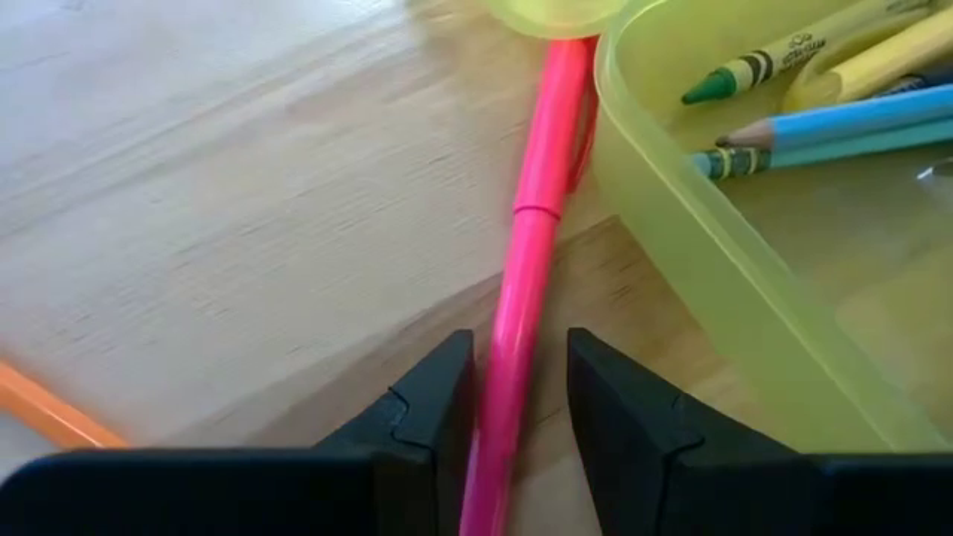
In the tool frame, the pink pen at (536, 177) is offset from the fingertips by 0 cm right, 4 cm up and 1 cm forward.
